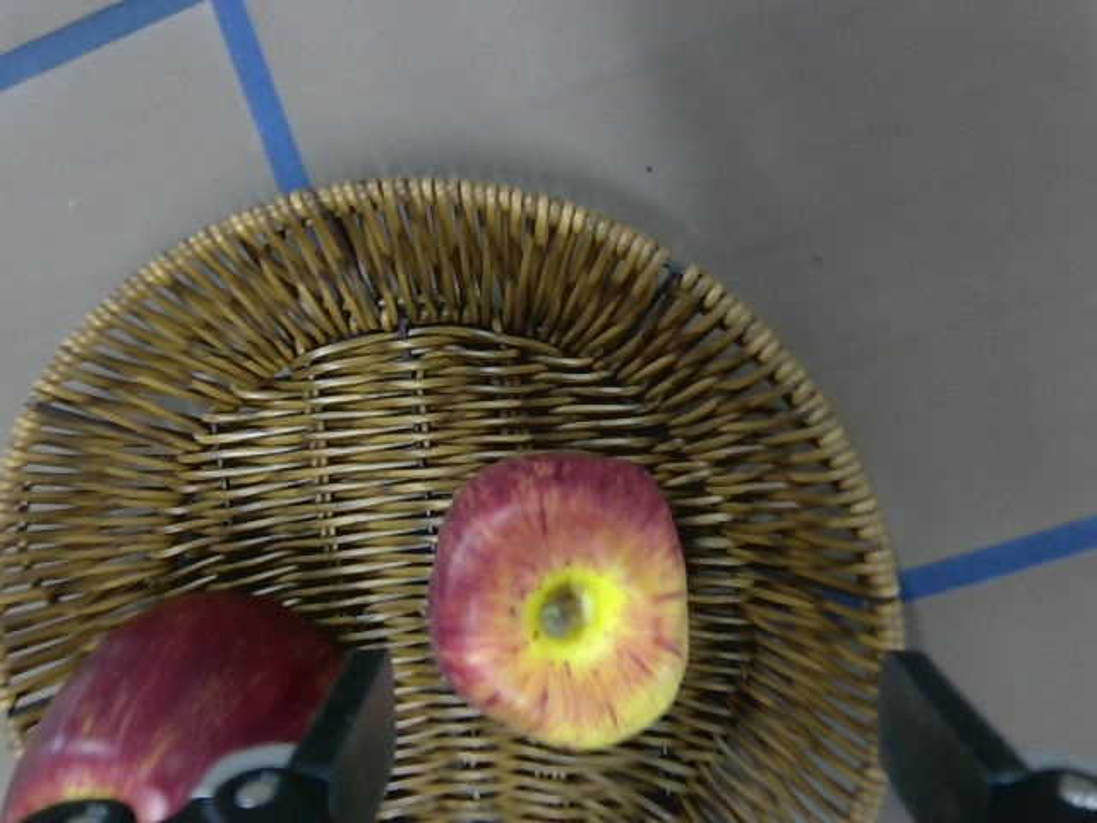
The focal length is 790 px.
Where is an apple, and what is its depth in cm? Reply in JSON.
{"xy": [557, 578], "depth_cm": 17.8}
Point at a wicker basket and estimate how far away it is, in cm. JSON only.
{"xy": [264, 420], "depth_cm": 23.9}
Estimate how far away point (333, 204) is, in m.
0.197
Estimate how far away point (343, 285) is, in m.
0.221
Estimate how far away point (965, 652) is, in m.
0.240
